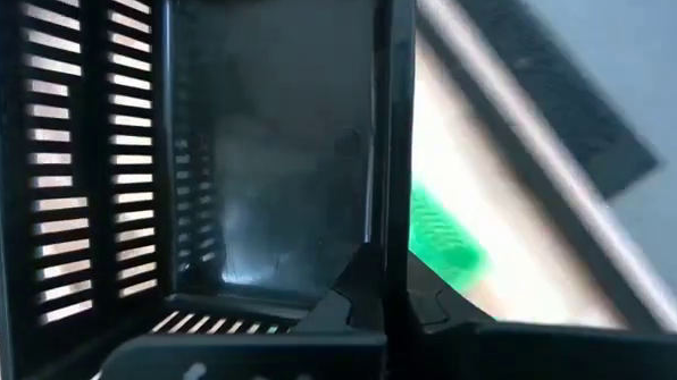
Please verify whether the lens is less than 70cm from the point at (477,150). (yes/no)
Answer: yes
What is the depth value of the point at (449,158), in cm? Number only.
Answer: 34.0
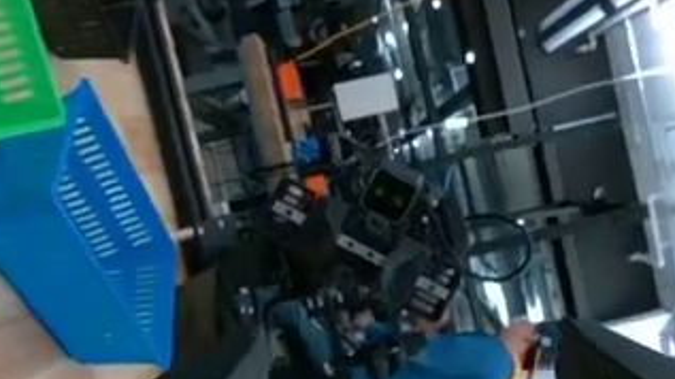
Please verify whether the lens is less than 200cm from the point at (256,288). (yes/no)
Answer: yes
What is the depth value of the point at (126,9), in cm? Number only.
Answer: 59.9
